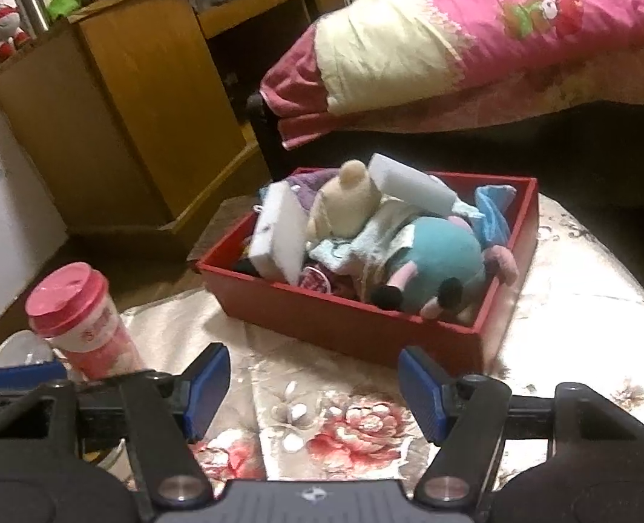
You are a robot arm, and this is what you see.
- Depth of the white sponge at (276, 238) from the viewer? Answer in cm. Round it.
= 38
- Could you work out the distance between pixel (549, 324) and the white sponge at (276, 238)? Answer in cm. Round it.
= 24
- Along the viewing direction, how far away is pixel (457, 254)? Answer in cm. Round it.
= 29
